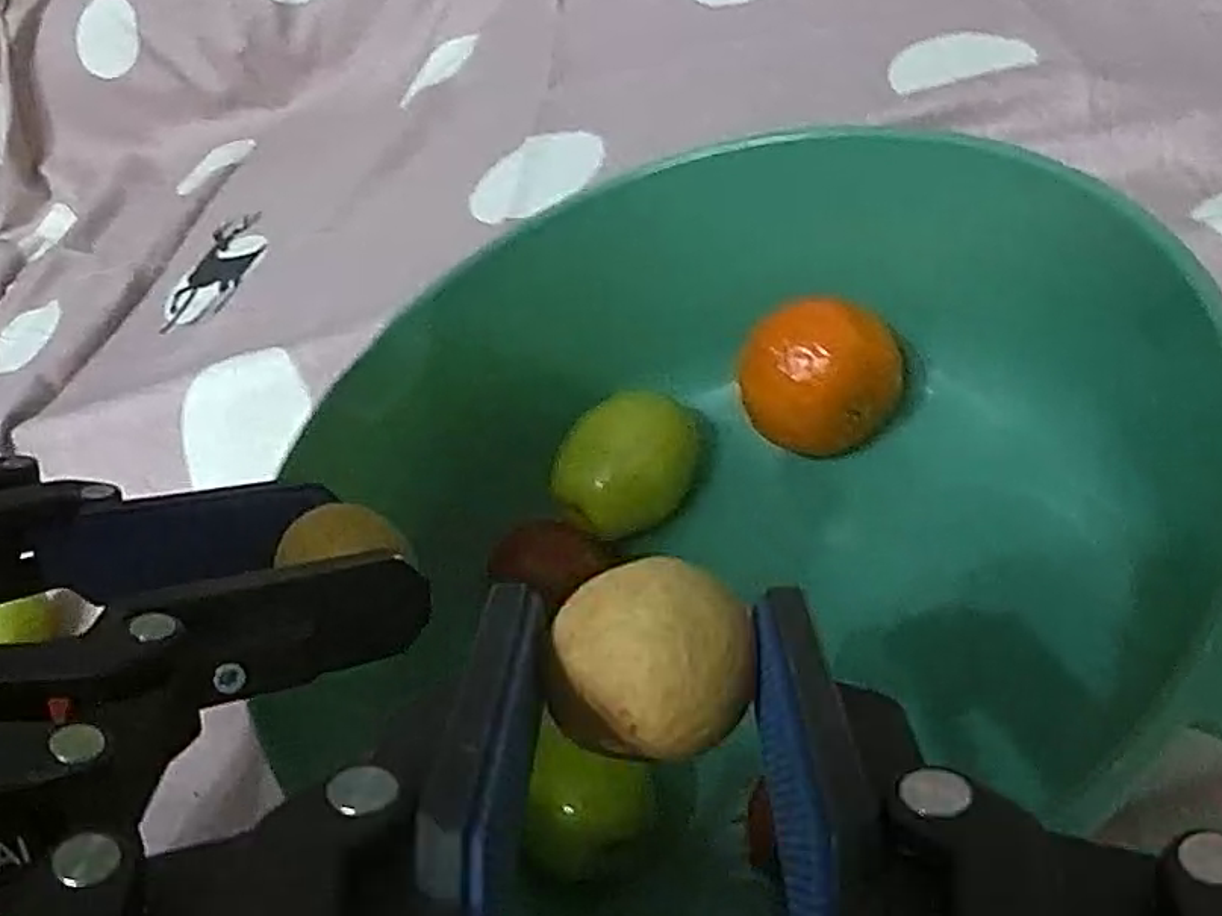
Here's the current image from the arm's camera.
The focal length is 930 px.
Pushing the tan fruit at (654, 639) to the green bowl at (1050, 557) moves it, in depth from the camera, farther
The orange at (815, 367) is placed, relative to the green bowl at (1050, 557), to the left in this shot.
toward the green fruit at (630, 462), the camera-relative depth direction for the tan fruit at (654, 639): farther
In this photo, the way the orange at (815, 367) must go, left or right, to reach the green fruit at (630, 462) is left.
The orange at (815, 367) reaches the tan fruit at (654, 639) after moving, by the camera's directions, 41 millimetres to the left, 34 millimetres down and 132 millimetres back.
Toward the green bowl at (1050, 557), the orange at (815, 367) must move in the image in this vertical direction: down.
